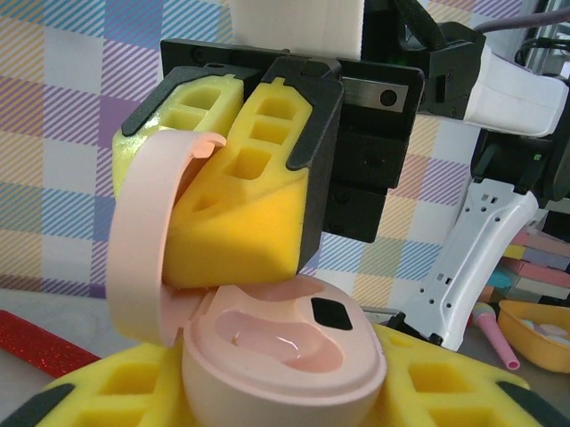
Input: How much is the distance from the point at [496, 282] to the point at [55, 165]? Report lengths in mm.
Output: Approx. 934mm.
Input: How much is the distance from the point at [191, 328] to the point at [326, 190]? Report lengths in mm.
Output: Approx. 61mm.
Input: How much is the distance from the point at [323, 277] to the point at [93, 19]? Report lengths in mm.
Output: Approx. 619mm.
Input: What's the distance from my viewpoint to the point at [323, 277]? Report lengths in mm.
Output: Approx. 735mm.
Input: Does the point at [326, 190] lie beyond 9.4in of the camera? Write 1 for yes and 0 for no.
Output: 0
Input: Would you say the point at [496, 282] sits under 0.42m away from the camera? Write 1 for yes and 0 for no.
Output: 0
